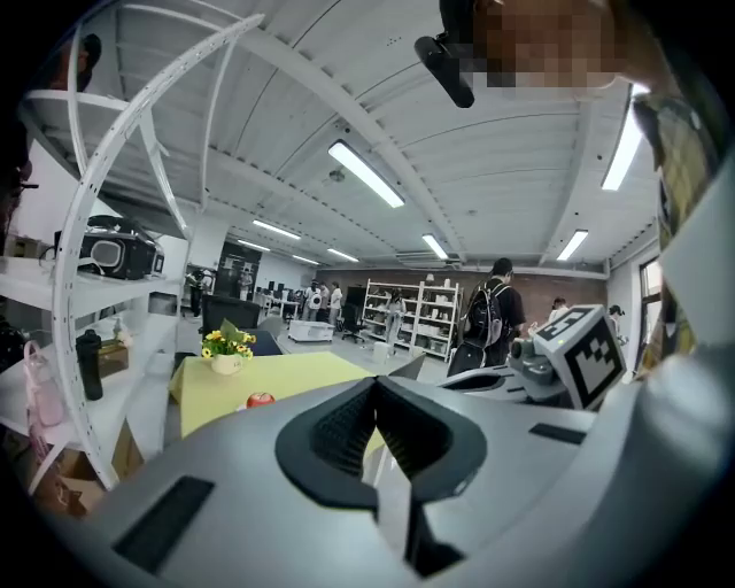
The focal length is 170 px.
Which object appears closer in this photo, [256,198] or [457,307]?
[256,198]

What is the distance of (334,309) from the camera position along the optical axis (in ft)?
14.921

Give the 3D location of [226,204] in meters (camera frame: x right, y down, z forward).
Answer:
(-3.580, -2.226, 3.349)

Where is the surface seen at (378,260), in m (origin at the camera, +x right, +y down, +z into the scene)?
(0.281, -1.107, 5.648)

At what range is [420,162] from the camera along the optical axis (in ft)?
5.964

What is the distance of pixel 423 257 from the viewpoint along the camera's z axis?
4686 mm

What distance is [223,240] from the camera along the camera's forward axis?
14.453 feet

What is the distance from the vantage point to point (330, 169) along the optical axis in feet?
7.233

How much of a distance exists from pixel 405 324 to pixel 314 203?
3.871m

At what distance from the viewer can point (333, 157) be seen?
1962 mm

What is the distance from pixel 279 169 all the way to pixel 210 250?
156.00 inches

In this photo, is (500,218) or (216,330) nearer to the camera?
(216,330)

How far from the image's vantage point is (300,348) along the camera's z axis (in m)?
3.248

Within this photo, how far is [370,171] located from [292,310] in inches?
183.37

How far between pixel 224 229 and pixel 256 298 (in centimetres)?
247.0

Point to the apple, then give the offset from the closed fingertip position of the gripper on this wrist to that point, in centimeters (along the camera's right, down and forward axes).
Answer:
(261, 399), offset (-28.5, 21.7, 25.2)

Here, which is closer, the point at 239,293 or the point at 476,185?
the point at 476,185

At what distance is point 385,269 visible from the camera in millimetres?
5676
